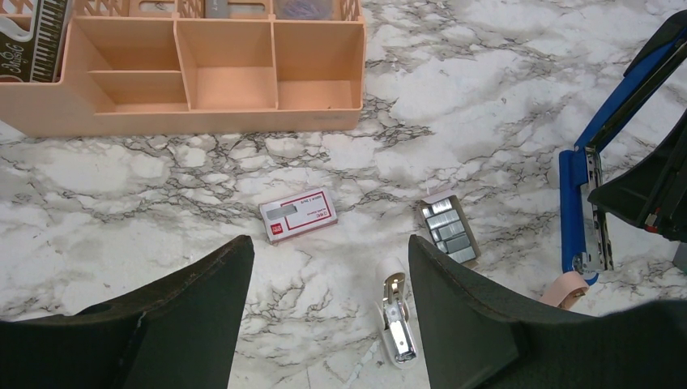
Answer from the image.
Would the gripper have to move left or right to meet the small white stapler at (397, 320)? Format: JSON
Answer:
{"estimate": "right"}
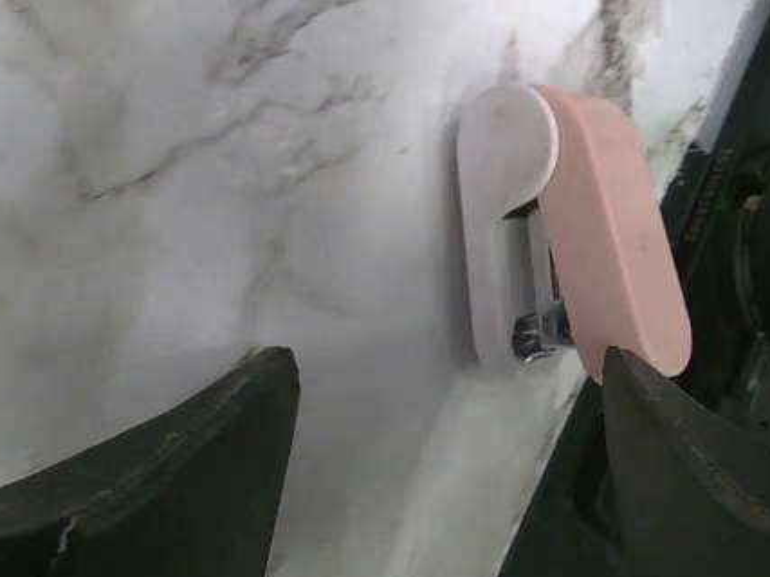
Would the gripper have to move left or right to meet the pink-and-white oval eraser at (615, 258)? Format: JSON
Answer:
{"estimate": "right"}
